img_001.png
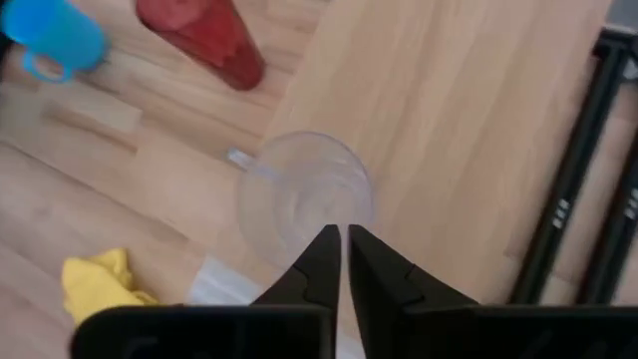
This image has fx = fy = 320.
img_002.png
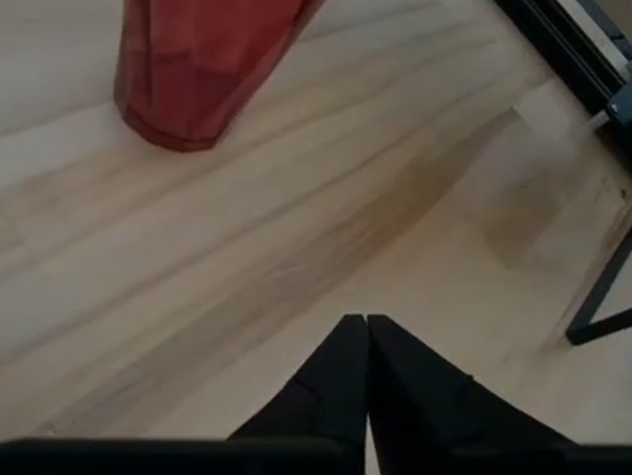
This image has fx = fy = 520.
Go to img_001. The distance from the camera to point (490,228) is 8.8in.
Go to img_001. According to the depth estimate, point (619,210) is 12.6in from the camera.
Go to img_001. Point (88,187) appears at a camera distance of 18.9in.
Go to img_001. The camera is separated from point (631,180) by 12.7in.
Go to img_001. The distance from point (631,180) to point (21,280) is 30.9in.
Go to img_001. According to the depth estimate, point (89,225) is 18.4in from the camera.
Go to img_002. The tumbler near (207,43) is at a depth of 8.4in.
